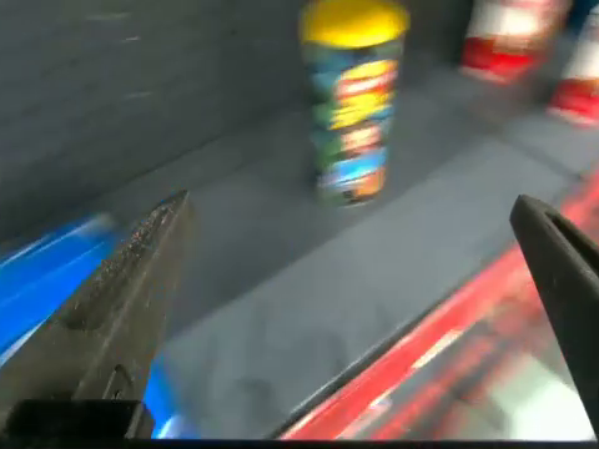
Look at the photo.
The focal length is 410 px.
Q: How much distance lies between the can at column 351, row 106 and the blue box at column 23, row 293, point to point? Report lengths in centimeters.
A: 30.1 centimeters
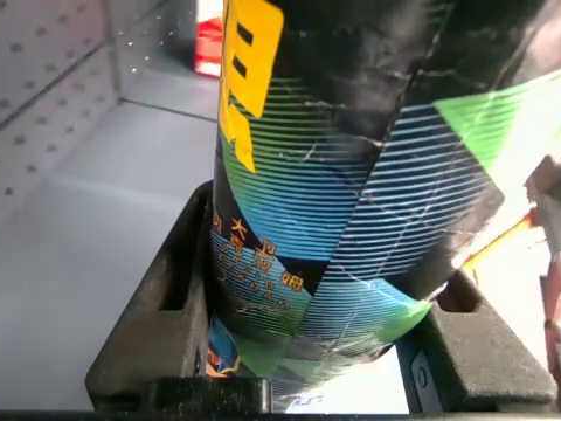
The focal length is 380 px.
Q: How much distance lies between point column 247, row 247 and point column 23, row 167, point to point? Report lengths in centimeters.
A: 24.2 centimeters
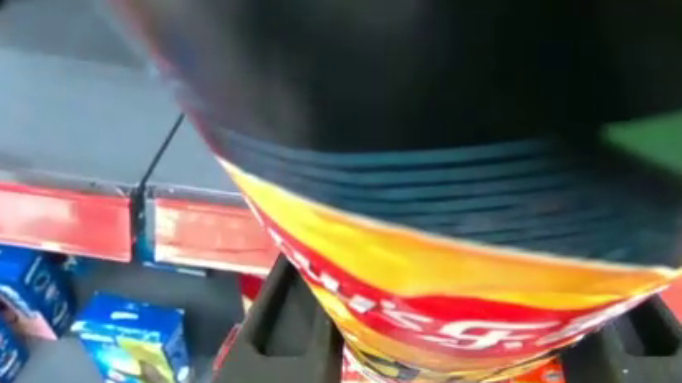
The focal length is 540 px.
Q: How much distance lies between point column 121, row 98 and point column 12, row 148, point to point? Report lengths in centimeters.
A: 7.3 centimeters
